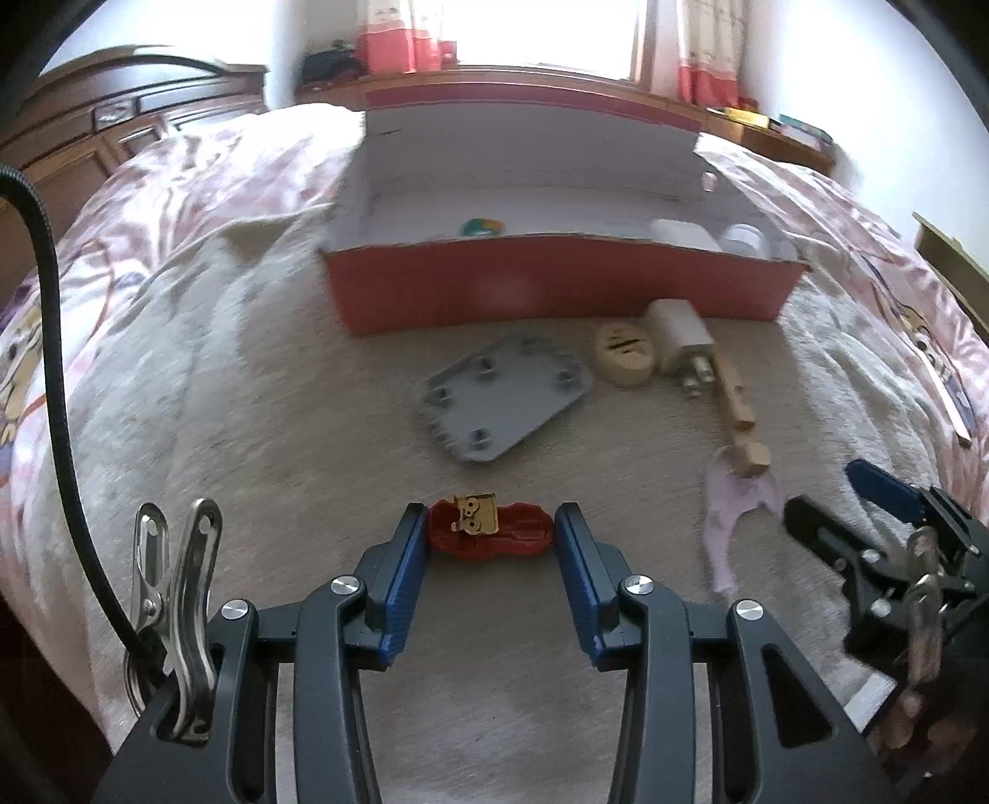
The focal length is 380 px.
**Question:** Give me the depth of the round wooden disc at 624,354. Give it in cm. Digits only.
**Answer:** 15.9

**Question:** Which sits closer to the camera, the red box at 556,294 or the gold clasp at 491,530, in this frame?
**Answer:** gold clasp

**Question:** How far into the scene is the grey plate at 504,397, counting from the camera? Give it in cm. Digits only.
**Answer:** 15.1

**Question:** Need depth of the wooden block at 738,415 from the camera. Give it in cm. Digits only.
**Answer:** 14.0

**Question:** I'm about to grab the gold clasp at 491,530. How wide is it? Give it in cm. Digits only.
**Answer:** 1.2

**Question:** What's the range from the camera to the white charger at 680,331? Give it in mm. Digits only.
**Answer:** 153

